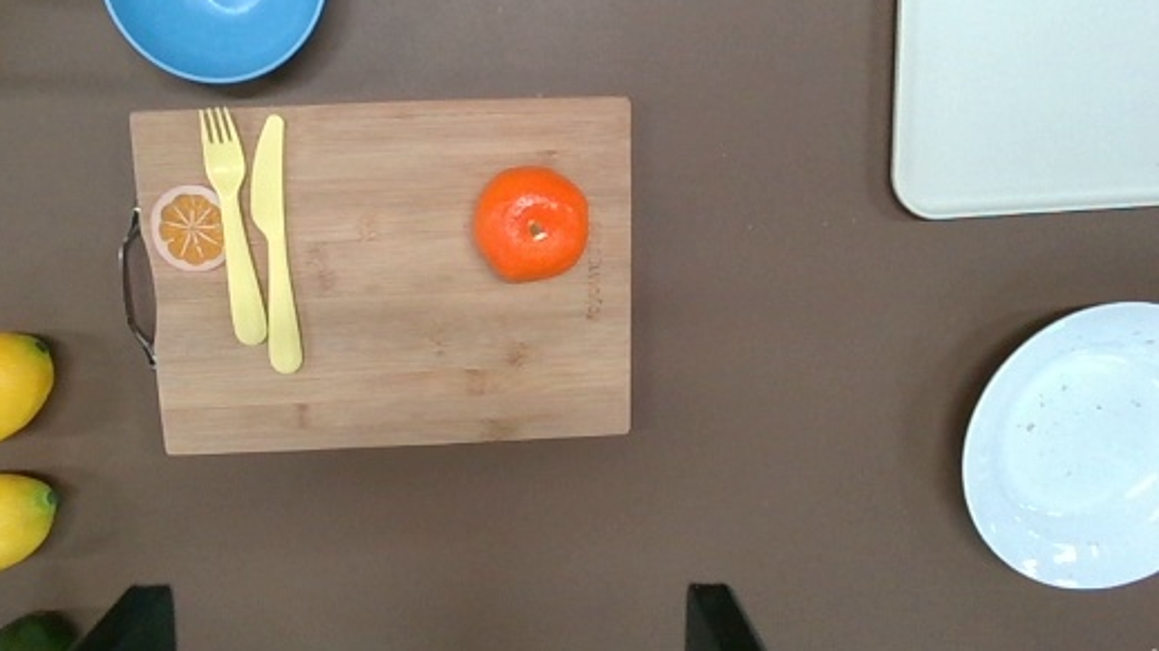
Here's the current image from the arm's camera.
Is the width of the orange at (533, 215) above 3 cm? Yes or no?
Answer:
yes
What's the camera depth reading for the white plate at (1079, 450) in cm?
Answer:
Roughly 66.1 cm.
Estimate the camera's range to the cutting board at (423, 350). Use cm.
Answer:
Looks like 60.6 cm.
